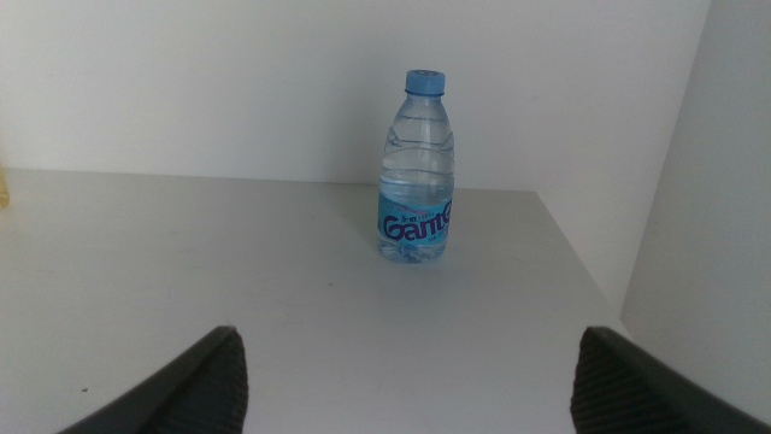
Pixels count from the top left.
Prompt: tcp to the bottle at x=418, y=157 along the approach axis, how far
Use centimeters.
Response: 35.9 centimeters

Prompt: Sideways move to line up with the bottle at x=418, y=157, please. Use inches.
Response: 0.8 inches to the right

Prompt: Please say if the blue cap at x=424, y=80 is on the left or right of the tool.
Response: right

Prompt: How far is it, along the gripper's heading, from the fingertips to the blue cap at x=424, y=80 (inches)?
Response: 14.6 inches

